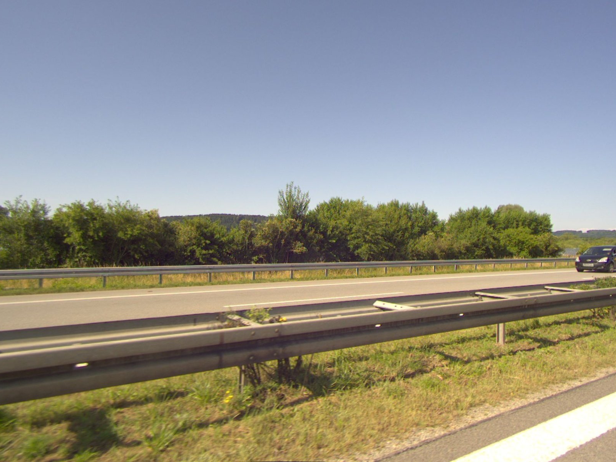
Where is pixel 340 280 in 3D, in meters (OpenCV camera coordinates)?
(1.36, 1.99, 16.04)

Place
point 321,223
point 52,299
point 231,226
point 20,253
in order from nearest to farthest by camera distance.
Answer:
point 52,299, point 20,253, point 231,226, point 321,223

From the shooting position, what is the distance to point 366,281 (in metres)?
15.3

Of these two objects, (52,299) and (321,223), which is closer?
(52,299)

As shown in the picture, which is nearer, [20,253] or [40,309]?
[40,309]

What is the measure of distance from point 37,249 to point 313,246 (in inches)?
695

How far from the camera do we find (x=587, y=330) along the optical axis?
6.44 meters

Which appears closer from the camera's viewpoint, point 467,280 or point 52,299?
point 52,299

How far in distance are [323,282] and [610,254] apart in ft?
67.6

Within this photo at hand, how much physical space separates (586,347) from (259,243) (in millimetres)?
22858

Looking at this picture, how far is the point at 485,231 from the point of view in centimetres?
4085

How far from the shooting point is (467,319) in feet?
15.3

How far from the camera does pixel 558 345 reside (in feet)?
18.0

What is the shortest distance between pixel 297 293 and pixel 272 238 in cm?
1638

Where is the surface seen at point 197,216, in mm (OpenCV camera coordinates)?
(-7709, -955, 26058)

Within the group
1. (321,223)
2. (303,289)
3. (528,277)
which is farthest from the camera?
(321,223)

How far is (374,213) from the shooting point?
1260 inches

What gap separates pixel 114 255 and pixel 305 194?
14.3m

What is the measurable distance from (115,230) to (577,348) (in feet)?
72.5

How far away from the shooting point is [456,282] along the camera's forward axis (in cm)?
1495

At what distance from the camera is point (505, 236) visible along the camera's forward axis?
45.8m

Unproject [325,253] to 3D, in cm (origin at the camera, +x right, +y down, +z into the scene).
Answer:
(143, 174, 3080)

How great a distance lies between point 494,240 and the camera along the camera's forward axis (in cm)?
3979
